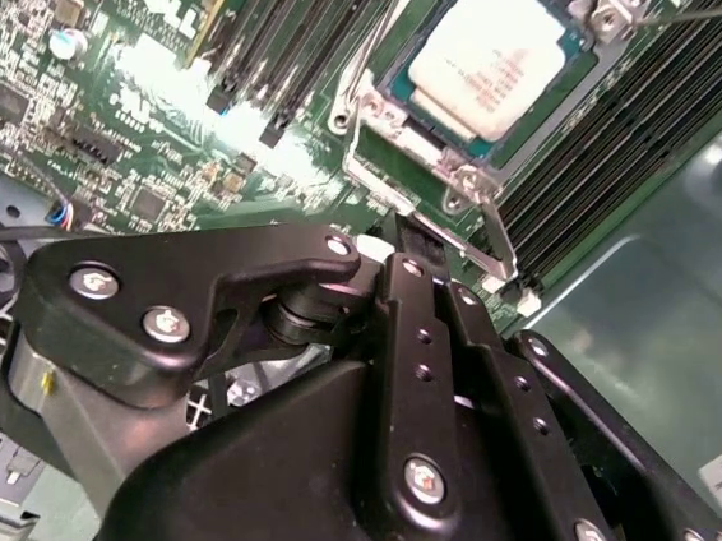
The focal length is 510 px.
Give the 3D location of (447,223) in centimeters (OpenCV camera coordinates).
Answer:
(3.6, -2.0, 21.3)

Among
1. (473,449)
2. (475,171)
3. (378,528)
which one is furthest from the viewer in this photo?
(475,171)

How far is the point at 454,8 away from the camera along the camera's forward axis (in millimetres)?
164

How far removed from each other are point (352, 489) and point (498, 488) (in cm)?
2.7

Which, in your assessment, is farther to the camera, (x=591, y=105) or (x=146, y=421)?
(x=591, y=105)

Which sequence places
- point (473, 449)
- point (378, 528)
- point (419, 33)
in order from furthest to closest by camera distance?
1. point (419, 33)
2. point (473, 449)
3. point (378, 528)

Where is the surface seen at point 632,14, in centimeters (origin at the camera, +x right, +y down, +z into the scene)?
(9.3, -8.8, 17.0)

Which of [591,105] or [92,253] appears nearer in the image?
[92,253]

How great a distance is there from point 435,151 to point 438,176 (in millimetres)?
11

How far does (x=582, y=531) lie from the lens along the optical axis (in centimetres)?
6.8

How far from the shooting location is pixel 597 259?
0.705 ft

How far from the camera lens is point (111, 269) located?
78 millimetres

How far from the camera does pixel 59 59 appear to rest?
0.587 ft

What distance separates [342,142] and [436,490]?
0.501ft

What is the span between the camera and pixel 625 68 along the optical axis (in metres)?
0.179

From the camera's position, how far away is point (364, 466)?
0.069 m

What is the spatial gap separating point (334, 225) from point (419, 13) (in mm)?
87

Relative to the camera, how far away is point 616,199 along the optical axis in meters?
0.204

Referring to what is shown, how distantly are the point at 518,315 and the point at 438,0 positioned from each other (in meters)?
0.140

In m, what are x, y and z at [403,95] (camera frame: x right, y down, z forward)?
(0.015, -0.062, 0.179)

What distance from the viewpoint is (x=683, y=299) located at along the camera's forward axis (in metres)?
0.171

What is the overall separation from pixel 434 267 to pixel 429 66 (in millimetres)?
75

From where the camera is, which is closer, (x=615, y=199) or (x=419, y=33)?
(x=419, y=33)
